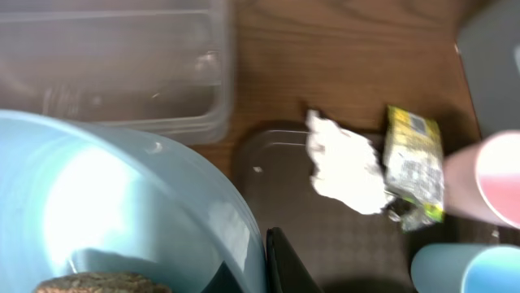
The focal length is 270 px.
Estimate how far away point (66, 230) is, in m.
0.127
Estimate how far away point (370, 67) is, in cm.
32.2
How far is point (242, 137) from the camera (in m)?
0.296
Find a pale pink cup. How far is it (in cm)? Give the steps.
Location: (483, 167)
Edge pixels: (481, 142), (481, 220)
Apparent span = 220 − 142 = 78 px
Real span ≈ 6.3 cm
Depth = focal length × real span ÷ apparent span = 270 × 6.3 ÷ 78 = 21.8 cm
